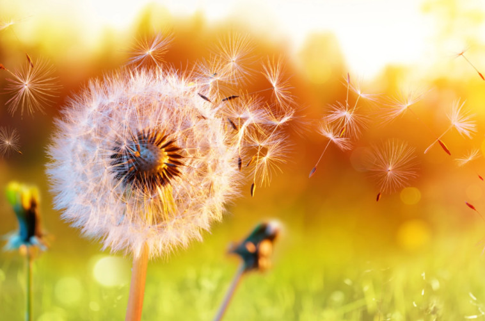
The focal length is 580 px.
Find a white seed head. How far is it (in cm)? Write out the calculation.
Position in the image: (155, 157)
Edge pixels: (53, 188), (285, 120)
Size in the image = √((285 - 53)² + (188 - 120)²) = 242 px
Actual size ≈ 5.4 cm
Depth = focal length · actual size / size in the image = 580 · 5.4 / 242 = 12.9 cm
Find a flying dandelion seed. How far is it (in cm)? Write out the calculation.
Position in the image: (392, 166)
Edge pixels: (377, 200), (400, 142)
Size in the image = √((400 - 377)² + (200 - 142)²) = 62 px
Actual size ≈ 1.5 cm
Depth = focal length · actual size / size in the image = 580 · 1.5 / 62 = 14.0 cm
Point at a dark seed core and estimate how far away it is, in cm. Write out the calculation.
Position in the image: (146, 161)
Edge pixels: (111, 164), (182, 156)
Size in the image = √((182 - 111)² + (164 - 156)²) = 71 px
Actual size ≈ 1.6 cm
Depth = focal length · actual size / size in the image = 580 · 1.6 / 71 = 13.1 cm
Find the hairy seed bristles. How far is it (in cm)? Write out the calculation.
Position in the image: (32, 88)
Edge pixels: (9, 111), (52, 66)
Size in the image = √((52 - 9)² + (111 - 66)²) = 62 px
Actual size ≈ 1.4 cm
Depth = focal length · actual size / size in the image = 580 · 1.4 / 62 = 13.1 cm
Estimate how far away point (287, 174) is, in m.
0.137
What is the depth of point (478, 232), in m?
0.146
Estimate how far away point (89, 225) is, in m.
0.129
